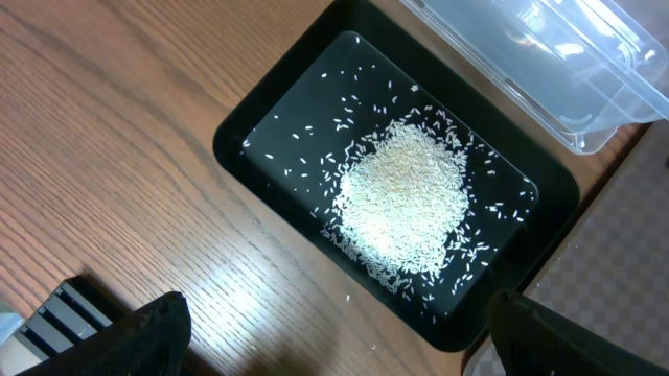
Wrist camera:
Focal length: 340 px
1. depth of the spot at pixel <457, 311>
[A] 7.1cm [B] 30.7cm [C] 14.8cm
B
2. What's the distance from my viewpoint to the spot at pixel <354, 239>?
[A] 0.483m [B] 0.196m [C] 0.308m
C
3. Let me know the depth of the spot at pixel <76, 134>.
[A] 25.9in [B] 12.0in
B
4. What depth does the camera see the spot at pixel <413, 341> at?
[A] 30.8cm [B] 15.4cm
A
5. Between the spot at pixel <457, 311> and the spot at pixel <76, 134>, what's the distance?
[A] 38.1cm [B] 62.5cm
A
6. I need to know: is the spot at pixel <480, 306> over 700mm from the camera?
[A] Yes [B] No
B
